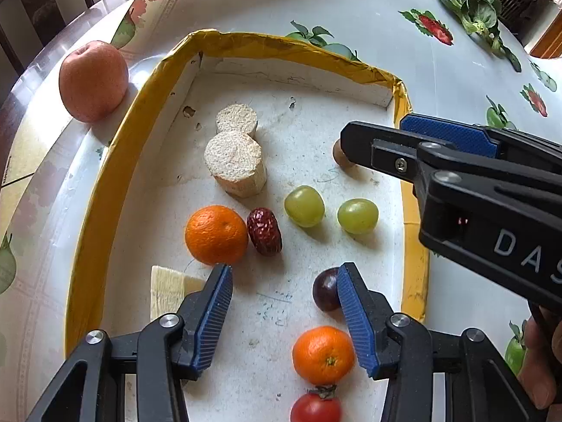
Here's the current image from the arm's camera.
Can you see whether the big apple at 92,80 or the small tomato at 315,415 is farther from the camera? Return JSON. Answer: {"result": "big apple"}
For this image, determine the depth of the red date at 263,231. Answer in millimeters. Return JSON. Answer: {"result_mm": 152}
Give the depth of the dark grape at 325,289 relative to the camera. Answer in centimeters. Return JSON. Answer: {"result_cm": 14.2}
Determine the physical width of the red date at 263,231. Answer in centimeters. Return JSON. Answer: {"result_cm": 1.8}
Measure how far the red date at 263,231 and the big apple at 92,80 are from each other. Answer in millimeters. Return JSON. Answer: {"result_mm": 182}
